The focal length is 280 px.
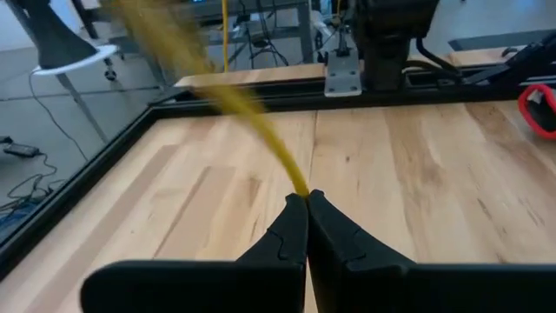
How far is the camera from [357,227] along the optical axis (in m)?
0.07

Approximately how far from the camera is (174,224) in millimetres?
279

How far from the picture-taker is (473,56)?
18.46 inches

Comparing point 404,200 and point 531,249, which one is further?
point 404,200

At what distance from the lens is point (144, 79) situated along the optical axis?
9.898 feet

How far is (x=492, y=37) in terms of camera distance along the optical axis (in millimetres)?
2250

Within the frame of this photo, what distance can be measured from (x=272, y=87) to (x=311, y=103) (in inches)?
3.17

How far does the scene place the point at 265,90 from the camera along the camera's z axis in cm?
45.8

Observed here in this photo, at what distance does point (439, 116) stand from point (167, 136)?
375 mm

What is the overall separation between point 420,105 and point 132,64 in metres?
3.96

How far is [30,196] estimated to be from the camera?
162.4 cm

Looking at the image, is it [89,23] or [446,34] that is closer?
[446,34]

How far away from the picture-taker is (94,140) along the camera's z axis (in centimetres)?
207.7

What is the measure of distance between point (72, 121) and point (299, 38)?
2.07m

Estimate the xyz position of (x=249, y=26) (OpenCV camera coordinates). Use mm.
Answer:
(-214, -931, 1968)

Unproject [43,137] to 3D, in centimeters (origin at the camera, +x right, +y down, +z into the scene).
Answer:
(-191.8, -17.4, 225.0)

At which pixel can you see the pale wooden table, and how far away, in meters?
[417,165], 0.288 meters

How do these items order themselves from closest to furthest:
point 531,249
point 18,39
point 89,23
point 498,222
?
point 531,249
point 498,222
point 89,23
point 18,39
